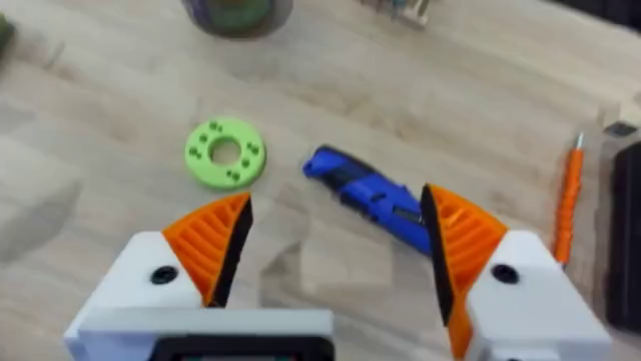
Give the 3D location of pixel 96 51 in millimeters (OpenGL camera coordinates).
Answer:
(-291, 158, -464)

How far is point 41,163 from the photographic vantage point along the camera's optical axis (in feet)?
1.364

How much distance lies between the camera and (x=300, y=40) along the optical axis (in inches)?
19.61

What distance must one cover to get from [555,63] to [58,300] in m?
0.691

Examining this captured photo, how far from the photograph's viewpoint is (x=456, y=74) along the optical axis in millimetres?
504

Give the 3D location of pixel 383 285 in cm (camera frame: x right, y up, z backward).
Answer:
(6.5, -12.4, -41.2)

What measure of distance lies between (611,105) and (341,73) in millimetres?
385

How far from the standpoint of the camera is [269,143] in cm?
44.9

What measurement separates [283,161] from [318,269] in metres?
0.133

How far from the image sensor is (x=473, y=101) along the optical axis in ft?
1.620

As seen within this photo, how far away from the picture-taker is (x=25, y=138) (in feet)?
1.386

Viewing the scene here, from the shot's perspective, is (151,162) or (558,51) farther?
(558,51)

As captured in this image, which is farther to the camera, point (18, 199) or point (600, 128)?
point (600, 128)

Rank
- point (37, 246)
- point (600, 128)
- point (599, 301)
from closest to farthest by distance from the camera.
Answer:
point (37, 246)
point (599, 301)
point (600, 128)

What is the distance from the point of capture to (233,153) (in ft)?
1.434

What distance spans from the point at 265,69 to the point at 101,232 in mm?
273

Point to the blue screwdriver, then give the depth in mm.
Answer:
(371, 196), 402 mm

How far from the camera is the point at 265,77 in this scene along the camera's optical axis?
475 mm
